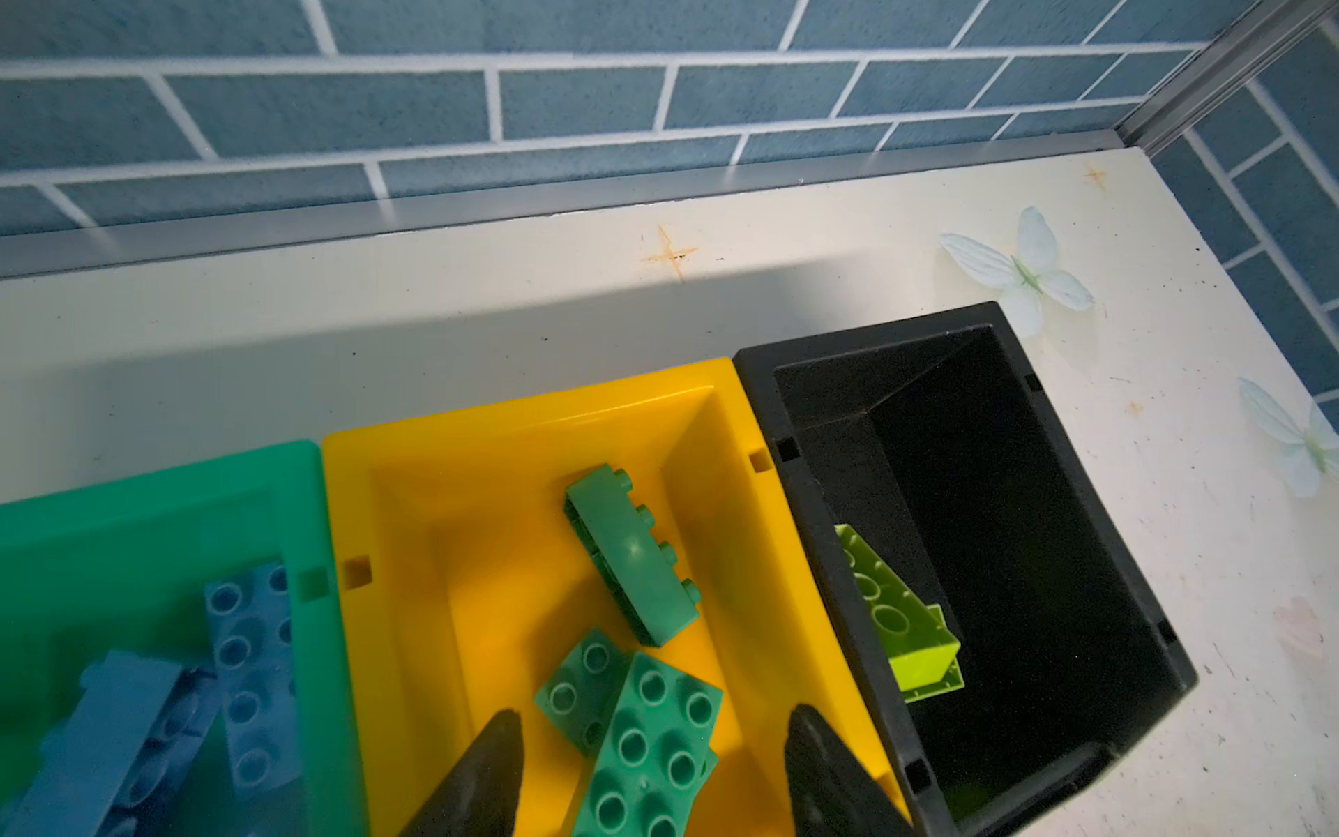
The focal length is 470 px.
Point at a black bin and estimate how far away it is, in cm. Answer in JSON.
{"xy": [913, 431], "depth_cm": 22.8}
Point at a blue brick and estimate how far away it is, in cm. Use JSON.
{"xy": [258, 114], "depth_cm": 20.0}
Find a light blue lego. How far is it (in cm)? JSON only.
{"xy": [244, 600], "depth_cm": 15.1}
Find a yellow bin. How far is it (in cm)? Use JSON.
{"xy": [471, 588], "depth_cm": 18.3}
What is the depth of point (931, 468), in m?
0.224
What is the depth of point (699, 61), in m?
0.244
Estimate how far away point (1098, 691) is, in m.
0.176
